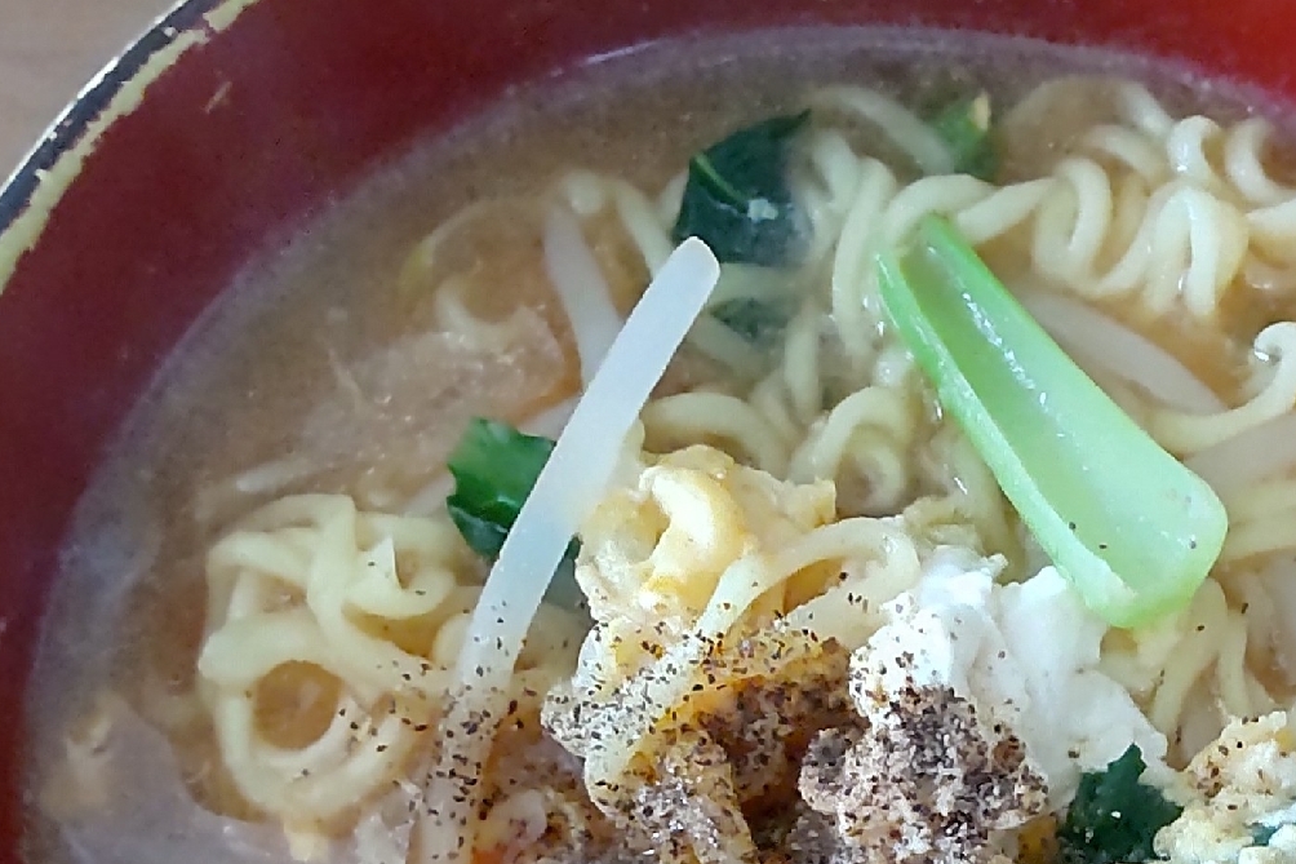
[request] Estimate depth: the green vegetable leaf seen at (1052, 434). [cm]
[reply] about 32.8 centimetres
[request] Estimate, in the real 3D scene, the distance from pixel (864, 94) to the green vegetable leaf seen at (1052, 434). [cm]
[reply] about 5.0 centimetres
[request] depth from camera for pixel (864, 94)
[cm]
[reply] about 35.2 centimetres
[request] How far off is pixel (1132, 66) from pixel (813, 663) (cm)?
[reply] about 8.3 centimetres
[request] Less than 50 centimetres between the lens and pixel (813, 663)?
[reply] yes
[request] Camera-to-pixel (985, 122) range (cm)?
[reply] about 35.0 centimetres
